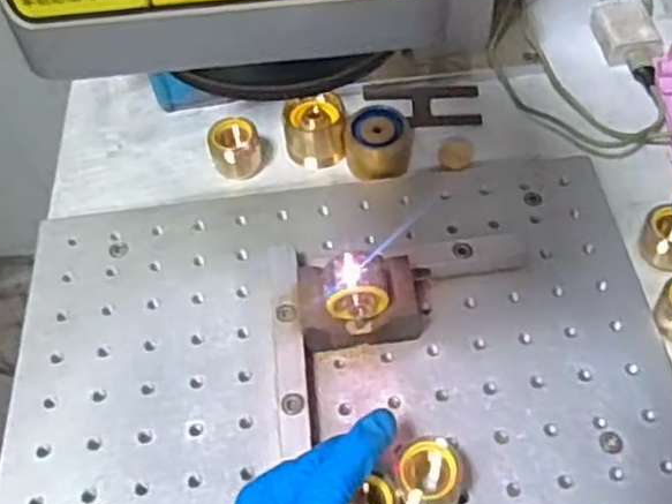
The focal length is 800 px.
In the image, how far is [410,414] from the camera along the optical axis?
1.353ft

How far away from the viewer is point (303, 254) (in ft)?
1.533

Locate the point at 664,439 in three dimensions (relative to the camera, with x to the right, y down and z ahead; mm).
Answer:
(161, 90, 397)

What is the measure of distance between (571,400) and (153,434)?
20.8cm

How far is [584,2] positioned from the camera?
574mm

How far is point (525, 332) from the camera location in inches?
16.99

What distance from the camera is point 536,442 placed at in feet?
1.312

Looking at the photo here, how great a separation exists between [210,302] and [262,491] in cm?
13.0

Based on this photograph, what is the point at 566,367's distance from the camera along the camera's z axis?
0.419m

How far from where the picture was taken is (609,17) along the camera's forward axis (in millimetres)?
539

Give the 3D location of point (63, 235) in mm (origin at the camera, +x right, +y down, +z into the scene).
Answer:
(-159, -12, 481)

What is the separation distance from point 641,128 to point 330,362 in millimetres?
254

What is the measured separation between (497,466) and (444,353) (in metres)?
0.063

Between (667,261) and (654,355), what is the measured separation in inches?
2.37

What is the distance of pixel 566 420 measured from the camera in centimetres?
40.4

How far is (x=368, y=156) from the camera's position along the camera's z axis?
497 mm

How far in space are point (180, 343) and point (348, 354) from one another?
0.090 meters

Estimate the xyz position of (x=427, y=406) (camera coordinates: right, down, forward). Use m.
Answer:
(0.047, 0.076, 0.414)
